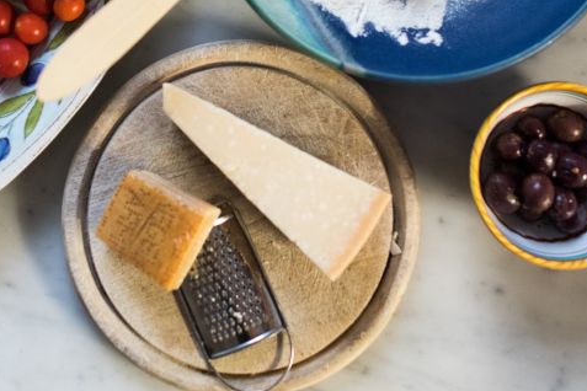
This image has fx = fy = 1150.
| Distance (point <220, 143>, the block of cheese near <284, 181>) | 0.050 m. |
| distance camera to point <554, 1> | 0.732 m. |
| depth reading for the oval ceramic platter near <9, 102> | 0.794 m. |
| depth of point <492, 304> | 0.799 m. |
| point <220, 143> depth value | 0.771 m. |
